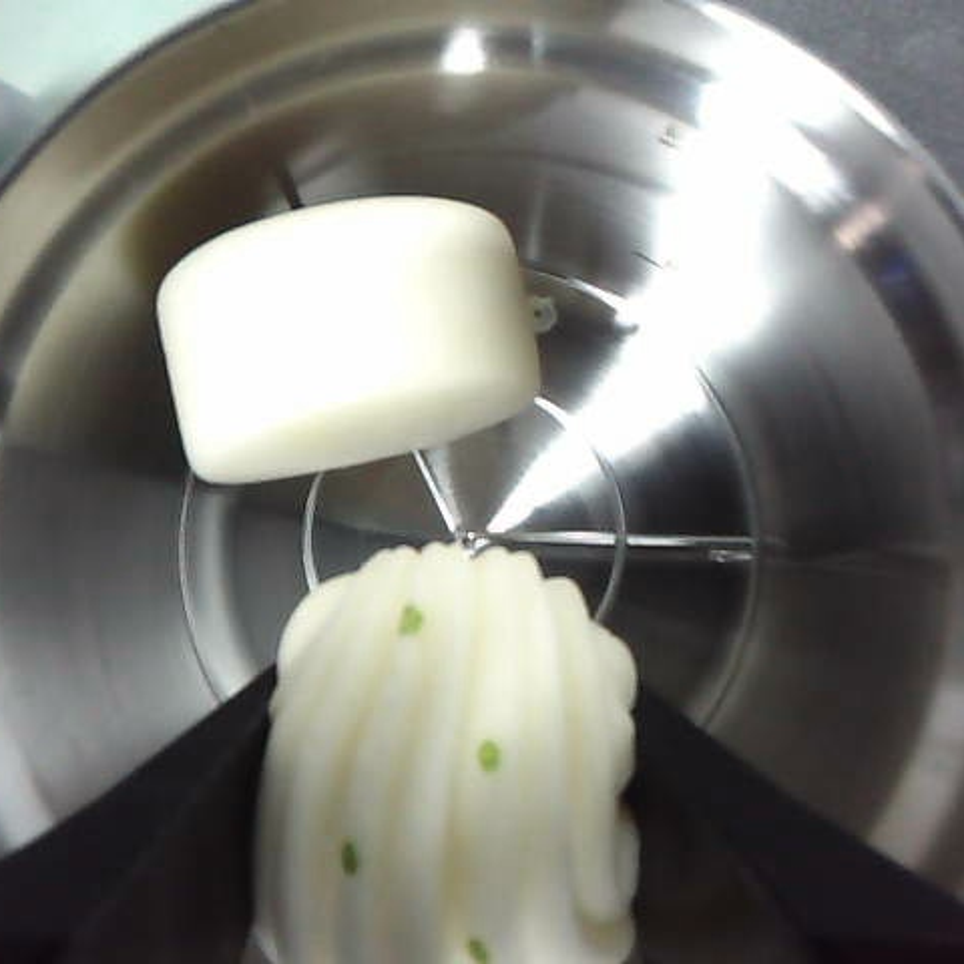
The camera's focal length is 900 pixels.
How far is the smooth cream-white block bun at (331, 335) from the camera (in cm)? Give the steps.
Actual size ≈ 5.8 cm
Edges: (169, 368), (526, 296)
Size in pixels = sqrt((526 - 169)^2 + (368 - 296)^2) = 364 px
Depth = focal length * actual size / size in pixels = 900 * 5.8 / 364 = 14.3 cm
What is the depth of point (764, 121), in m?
0.120
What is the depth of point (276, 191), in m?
0.145
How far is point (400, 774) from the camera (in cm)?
9.2
